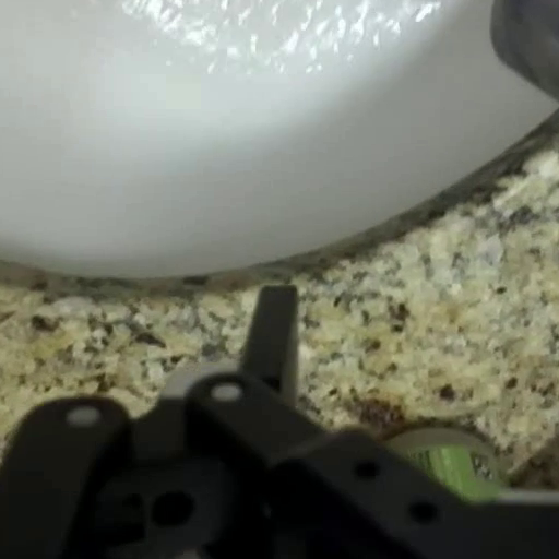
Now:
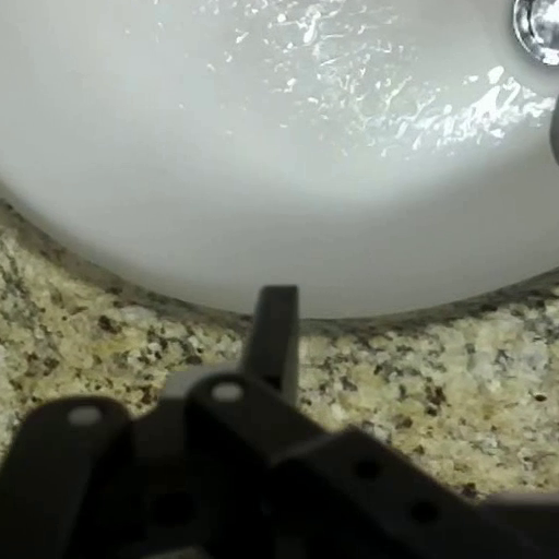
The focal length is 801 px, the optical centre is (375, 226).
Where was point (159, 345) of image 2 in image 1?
[104, 331]
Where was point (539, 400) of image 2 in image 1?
[500, 292]
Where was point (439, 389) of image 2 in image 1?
[402, 305]
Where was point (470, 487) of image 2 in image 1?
[449, 387]
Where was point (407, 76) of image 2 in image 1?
out of view
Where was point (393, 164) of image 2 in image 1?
[295, 82]
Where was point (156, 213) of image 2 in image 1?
[60, 191]
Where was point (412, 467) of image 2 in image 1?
on the gripper
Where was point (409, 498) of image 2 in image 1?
on the gripper
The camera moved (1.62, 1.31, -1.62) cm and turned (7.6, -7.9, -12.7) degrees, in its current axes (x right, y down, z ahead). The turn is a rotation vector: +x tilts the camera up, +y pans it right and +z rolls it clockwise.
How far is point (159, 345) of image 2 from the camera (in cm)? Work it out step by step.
Same point in image 1: (104, 331)
Lens distortion: small
Corrected for the turn = (104, 331) rotated by (-7.6, 7.9, 12.7) degrees = (190, 385)
Parallax in y = 385 - 345 = 40 px
Pixels from centre = 385 - 226 = 159 px
Depth = (focal length * move down - pixels from centre * move ahead) / parallax = (801 * 1.31 - 159 * (-1.62)) / 40 = (1049.31 - (-257.58)) / 40 = 1306.89 / 40 = 32.7 cm
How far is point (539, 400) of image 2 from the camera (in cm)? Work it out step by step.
Same point in image 1: (500, 292)
Lens distortion: small
Corrected for the turn = (500, 292) rotated by (-7.6, 7.9, 12.7) degrees = (589, 444)
Parallax in x = 589 - 539 = 50 px
Pixels from centre = 589 - 375 = 214 px
Depth = (focal length * move right - pixels from centre * move ahead) / parallax = (801 * 1.62 - 214 * (-1.62)) / 50 = (1297.62 - (-346.68)) / 50 = 1644.3 / 50 = 32.9 cm
